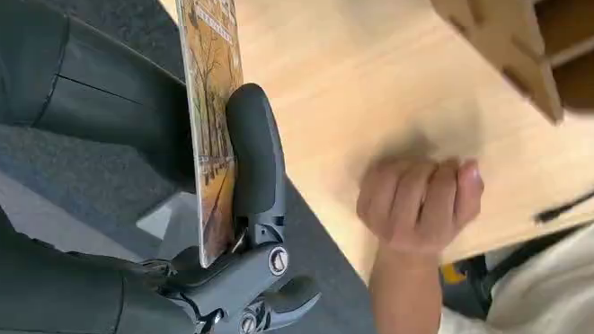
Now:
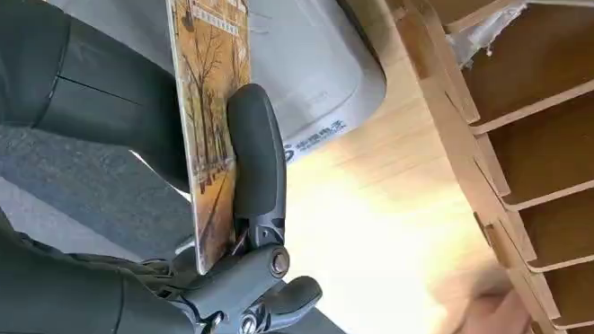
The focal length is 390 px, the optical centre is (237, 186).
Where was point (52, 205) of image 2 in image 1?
[6, 173]
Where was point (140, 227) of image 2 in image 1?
[100, 198]
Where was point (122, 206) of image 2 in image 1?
[81, 175]
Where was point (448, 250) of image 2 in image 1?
[411, 98]
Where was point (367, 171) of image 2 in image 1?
out of view
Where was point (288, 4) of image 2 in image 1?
out of view
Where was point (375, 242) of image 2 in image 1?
[346, 85]
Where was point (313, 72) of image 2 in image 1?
out of view
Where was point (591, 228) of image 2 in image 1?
out of view
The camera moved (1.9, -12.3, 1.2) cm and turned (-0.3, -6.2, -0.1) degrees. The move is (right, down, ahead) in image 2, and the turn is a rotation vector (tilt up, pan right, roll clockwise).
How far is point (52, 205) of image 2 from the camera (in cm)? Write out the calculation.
In image 1: (6, 173)
Lens distortion: small
Without the rotation = (6, 173) rotated by (0.3, 6.2, 0.1) degrees = (60, 171)
Shift in y = 171 − 205 = -34 px
Pixels from centre = 171 − 186 = -15 px
Depth = (focal length × move down − pixels from centre × move ahead) ÷ shift = (390 × (-12.3) − (-15) × 1.2) ÷ (-34) = (-4797 − (-18)) ÷ (-34) = -4779 ÷ (-34) = 140.6 cm
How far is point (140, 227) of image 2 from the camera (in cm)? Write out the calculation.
In image 1: (100, 198)
Lens distortion: small
Without the rotation = (100, 198) rotated by (0.3, 6.2, 0.1) degrees = (146, 195)
Shift in y = 195 − 227 = -32 px
Pixels from centre = 195 − 186 = 9 px
Depth = (focal length × move down − pixels from centre × move ahead) ÷ shift = (390 × (-12.3) − 9 × 1.2) ÷ (-32) = (-4797 − 10.8) ÷ (-32) = -4807.8 ÷ (-32) = 150.2 cm
